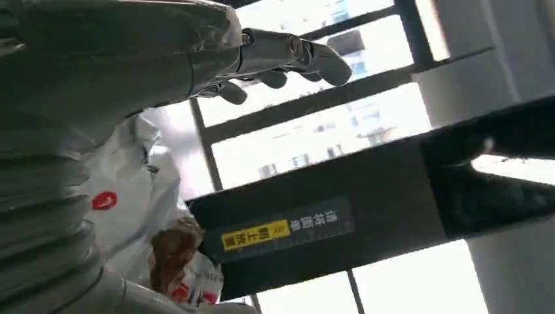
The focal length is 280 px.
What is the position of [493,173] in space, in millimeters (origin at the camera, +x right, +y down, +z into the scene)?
(270, 20, 355)

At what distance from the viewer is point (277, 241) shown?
0.402 meters

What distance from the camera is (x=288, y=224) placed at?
40.0 centimetres

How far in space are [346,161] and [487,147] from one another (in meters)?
0.179

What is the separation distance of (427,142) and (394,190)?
3.01 inches

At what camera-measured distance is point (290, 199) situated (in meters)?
0.400

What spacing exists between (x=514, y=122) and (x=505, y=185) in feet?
0.267

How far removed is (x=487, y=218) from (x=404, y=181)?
0.365ft

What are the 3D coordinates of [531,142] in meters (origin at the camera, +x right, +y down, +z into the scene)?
(0.313, -0.019, 0.348)

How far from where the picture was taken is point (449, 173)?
0.364 m

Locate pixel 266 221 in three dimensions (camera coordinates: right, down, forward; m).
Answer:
(-0.022, 0.091, 0.405)

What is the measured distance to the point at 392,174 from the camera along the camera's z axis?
0.377 m

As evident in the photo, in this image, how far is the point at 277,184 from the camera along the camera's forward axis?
40.3 cm

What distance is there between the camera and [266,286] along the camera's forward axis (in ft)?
1.322

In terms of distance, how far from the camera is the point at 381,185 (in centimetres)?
37.9

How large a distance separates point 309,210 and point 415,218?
14.2 centimetres

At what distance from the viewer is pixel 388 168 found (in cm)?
37.8

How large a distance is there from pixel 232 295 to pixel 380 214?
0.802ft
